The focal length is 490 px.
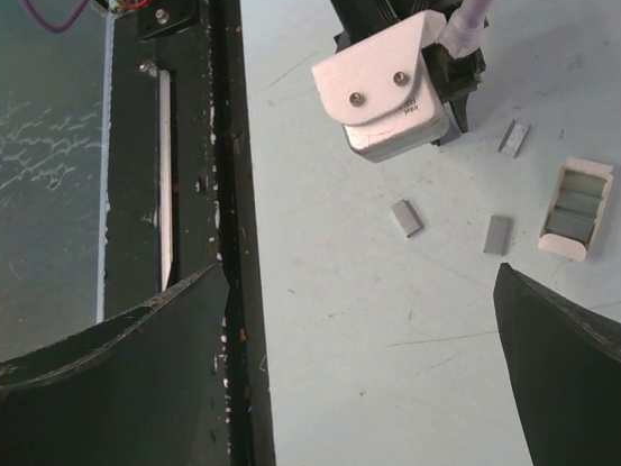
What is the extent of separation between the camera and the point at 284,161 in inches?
16.12

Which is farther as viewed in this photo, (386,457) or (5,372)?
(386,457)

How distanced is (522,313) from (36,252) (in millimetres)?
496

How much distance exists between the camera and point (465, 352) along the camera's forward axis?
312 millimetres

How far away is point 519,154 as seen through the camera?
32.8 cm

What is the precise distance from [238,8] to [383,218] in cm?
27.8

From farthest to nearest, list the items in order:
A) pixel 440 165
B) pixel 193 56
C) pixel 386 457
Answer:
pixel 193 56 > pixel 440 165 > pixel 386 457

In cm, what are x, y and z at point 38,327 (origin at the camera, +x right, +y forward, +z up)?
(-24.7, 47.3, -8.6)

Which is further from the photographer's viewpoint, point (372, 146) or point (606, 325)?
point (372, 146)

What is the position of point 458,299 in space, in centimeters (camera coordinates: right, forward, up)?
(10.1, 32.2, -4.5)

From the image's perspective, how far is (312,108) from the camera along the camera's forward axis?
1.347 ft

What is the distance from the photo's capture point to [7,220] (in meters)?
0.531

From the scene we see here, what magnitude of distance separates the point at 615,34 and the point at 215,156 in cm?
33.2

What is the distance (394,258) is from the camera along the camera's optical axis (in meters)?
0.348

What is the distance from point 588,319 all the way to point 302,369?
28.1 cm

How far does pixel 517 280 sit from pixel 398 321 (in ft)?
0.709

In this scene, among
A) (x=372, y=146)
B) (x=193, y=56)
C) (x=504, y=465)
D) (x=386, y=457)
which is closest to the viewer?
(x=372, y=146)

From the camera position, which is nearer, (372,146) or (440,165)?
(372,146)

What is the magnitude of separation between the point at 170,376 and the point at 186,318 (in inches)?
0.58

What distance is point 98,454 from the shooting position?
0.271ft

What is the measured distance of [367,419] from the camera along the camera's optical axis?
1.076 ft

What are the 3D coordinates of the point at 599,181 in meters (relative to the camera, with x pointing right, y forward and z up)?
(0.190, 0.299, 0.034)

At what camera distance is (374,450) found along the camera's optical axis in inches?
12.64
